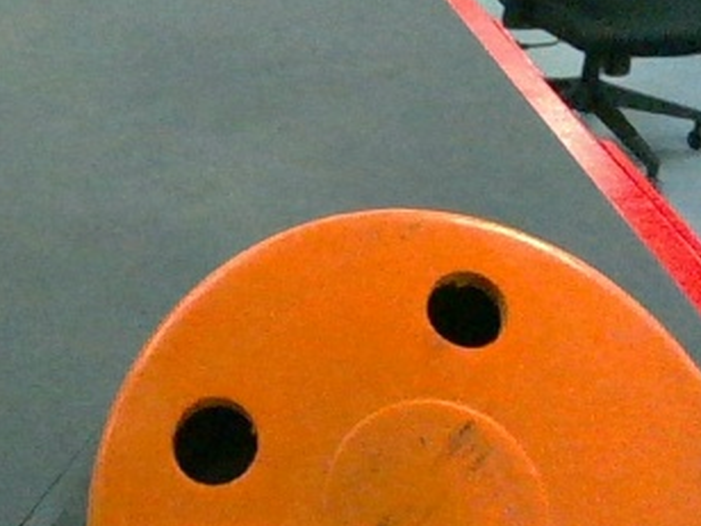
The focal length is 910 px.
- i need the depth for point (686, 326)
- 19.0 inches
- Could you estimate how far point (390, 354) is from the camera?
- 2.7 inches
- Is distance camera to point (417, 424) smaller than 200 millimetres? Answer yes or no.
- yes
